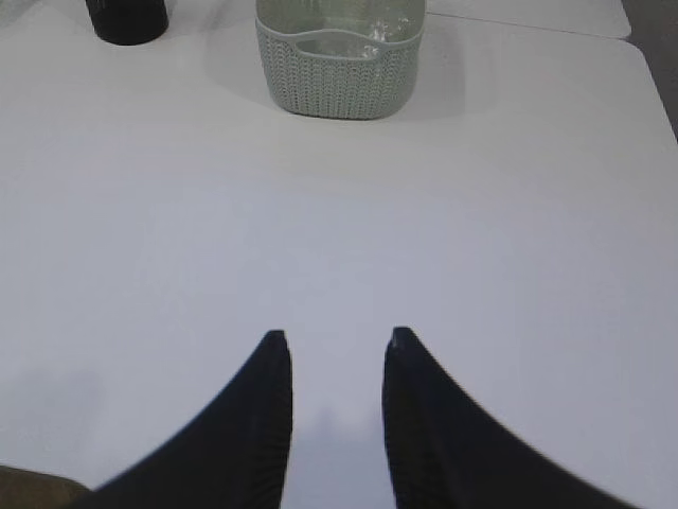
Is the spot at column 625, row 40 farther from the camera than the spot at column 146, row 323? Yep.
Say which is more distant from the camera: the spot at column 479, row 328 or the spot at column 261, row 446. spot at column 479, row 328
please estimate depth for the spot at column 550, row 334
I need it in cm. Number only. 37.0
